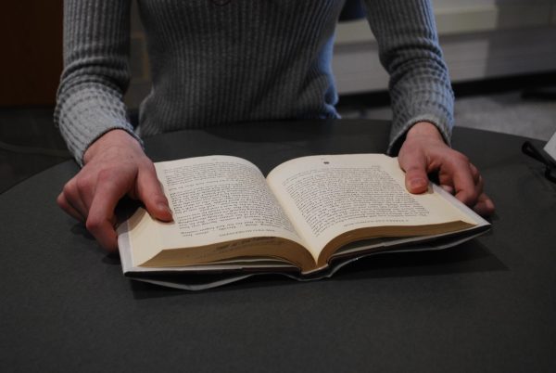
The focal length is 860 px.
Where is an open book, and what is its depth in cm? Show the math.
Position in the image: (285, 218)
Edge pixels: (119, 232), (488, 224)
Size in the image = sqrt((488 - 119)**2 + (232 - 224)**2) = 369 px
Actual size ~ 29.0 cm
Distance from the camera = focal length * actual size / size in the image = 860 * 29.0 / 369 = 67.6 cm
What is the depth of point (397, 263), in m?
0.672
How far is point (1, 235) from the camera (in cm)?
72.0
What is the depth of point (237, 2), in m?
0.920
